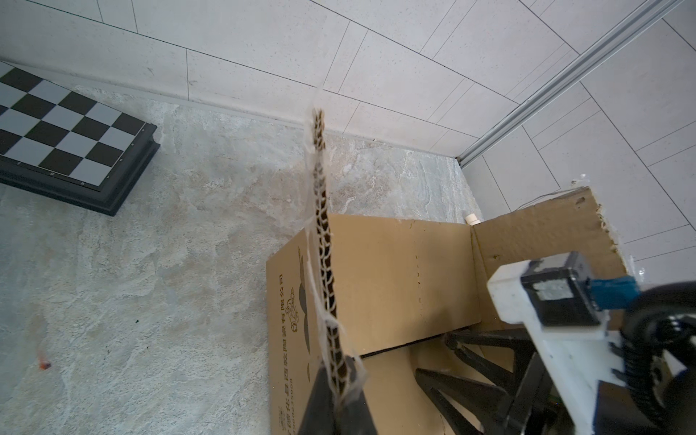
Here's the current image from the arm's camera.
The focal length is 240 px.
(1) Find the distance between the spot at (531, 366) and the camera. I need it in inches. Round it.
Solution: 7 inches
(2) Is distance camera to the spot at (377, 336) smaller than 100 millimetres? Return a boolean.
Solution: false
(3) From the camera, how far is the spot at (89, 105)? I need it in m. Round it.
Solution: 0.31 metres
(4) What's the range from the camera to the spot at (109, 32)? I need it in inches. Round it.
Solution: 13 inches
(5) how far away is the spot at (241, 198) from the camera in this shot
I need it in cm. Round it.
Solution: 40 centimetres
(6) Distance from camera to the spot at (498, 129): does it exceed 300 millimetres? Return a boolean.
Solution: true
